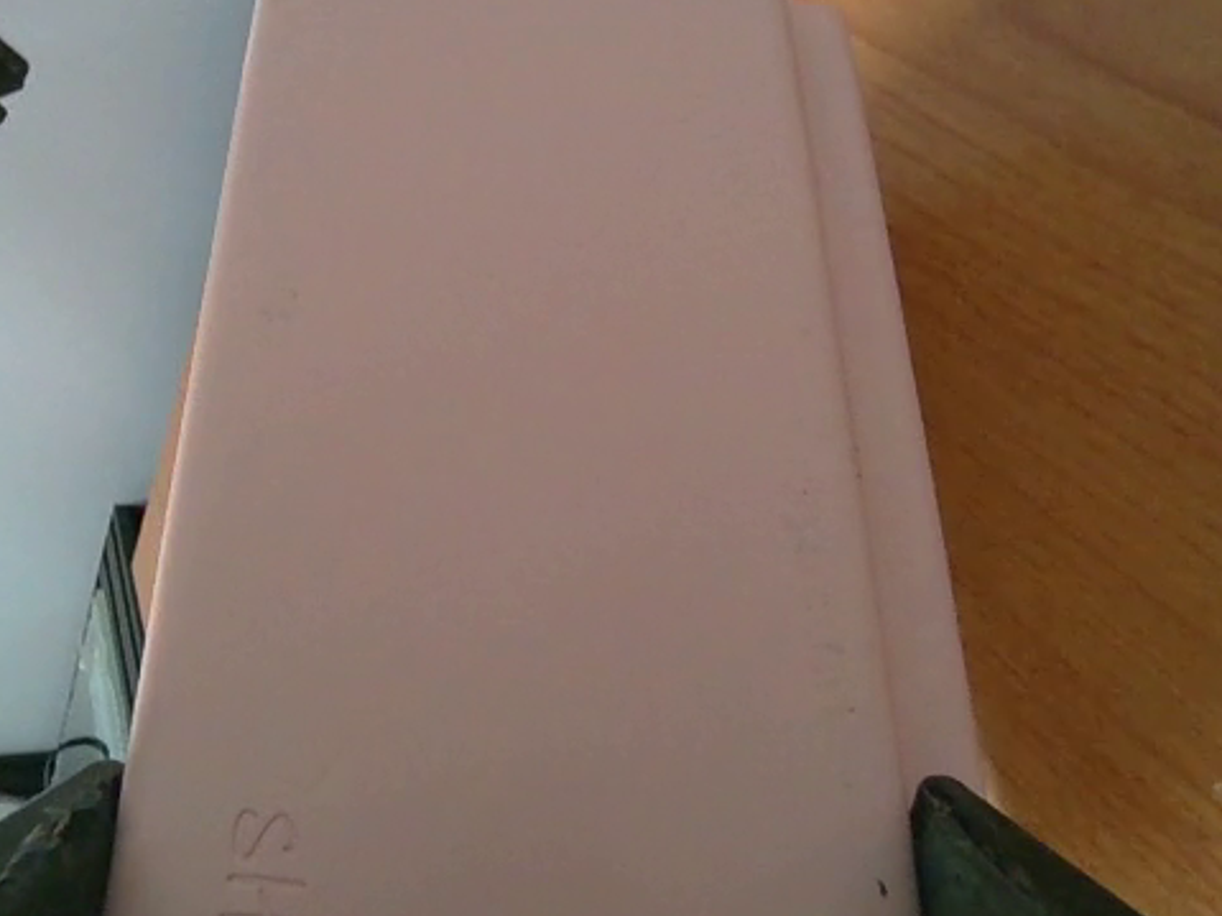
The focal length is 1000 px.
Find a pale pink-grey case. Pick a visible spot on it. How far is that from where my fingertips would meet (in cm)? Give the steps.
Where the fingertips would meet: at (522, 810), depth ~ 9.6 cm
Pale pink-grey case: at (554, 690), depth ~ 9.1 cm
Forward = object depth - fingertip depth = 9.1 - 9.6 = -0.5 cm
Right of the fingertips ~ 0.3 cm
Down from the fingertips ~ -1.3 cm
Straight-line distance = sqrt(forward**2 + right**2 + down**2) = sqrt((-0.5)**2 + 0.3**2 + (-1.3)**2) = 1.4 cm
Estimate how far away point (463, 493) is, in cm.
9.7
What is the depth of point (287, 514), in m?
0.095
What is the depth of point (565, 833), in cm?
8.6
